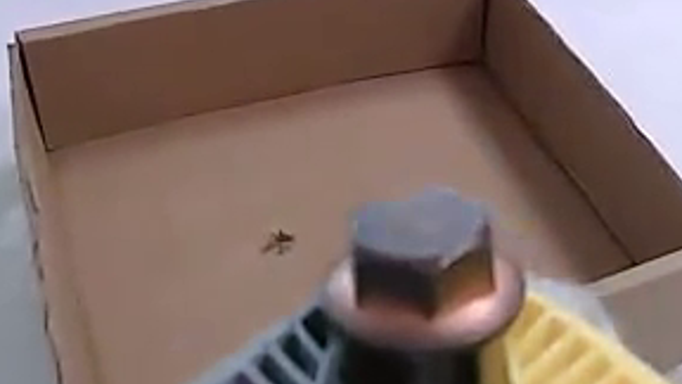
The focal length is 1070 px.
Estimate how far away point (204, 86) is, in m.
0.351
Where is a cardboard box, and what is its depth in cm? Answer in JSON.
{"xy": [202, 141], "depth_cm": 34.5}
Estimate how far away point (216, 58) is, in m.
0.347
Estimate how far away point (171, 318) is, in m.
0.286
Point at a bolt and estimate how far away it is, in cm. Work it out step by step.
Position in the image: (422, 252)
Edges: (354, 258), (491, 249)
Apparent size = sqrt((491 - 354)^2 + (258 - 249)^2) = 137 px
True size: about 1.4 cm
Distance from the camera = focal length * true size / apparent size = 1070 * 1.4 / 137 = 10.9 cm
